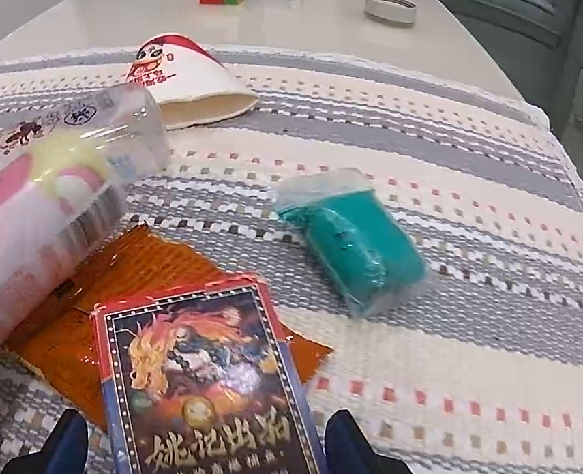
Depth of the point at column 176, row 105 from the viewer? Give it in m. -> 0.245
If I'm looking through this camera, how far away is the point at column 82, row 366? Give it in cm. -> 13.6
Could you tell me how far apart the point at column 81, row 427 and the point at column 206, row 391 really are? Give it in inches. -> 1.5
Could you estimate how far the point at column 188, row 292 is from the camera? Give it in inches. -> 5.3
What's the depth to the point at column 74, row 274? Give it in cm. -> 16.6
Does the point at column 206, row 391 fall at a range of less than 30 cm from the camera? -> yep
